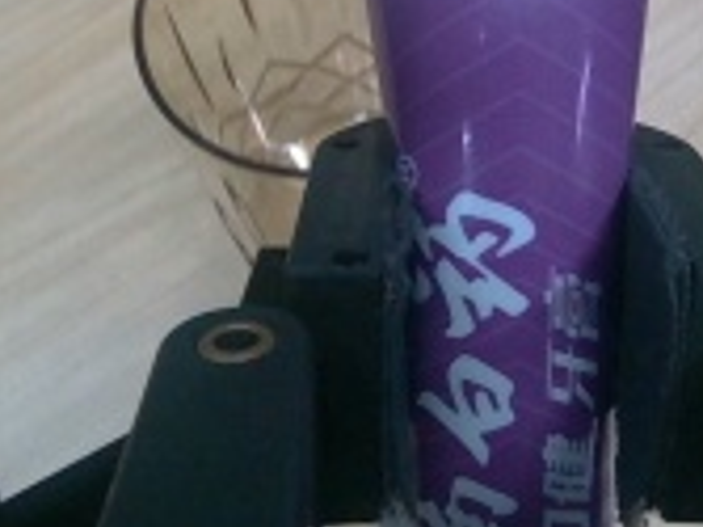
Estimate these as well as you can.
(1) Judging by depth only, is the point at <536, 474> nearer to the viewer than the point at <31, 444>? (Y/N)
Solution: Y
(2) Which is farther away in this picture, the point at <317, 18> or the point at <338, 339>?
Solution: point at <317, 18>
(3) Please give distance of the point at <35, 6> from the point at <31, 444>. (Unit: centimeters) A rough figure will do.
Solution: 15
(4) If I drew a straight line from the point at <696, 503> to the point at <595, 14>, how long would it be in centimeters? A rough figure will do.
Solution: 5
